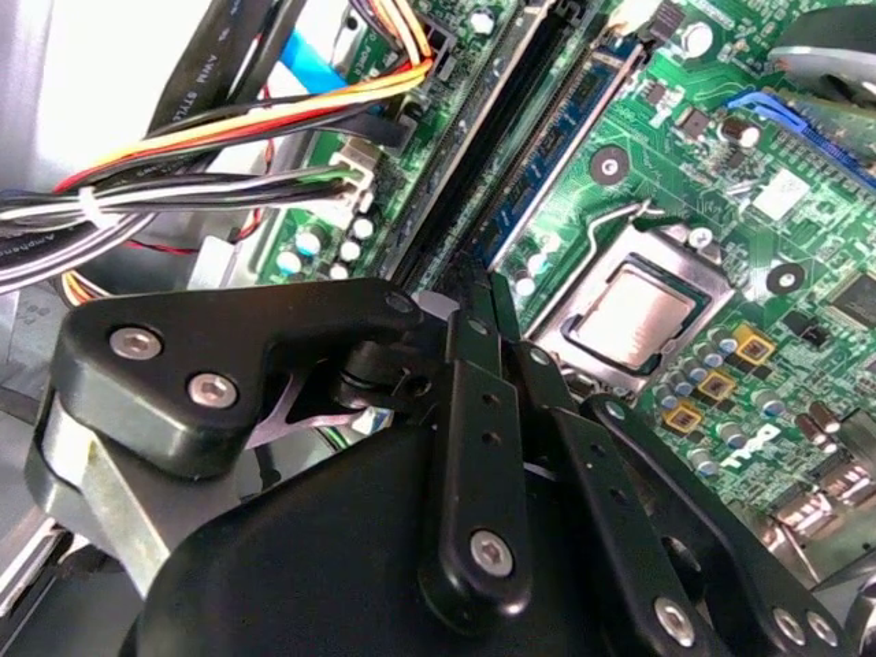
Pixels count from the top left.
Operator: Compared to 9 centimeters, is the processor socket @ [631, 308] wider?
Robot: nope
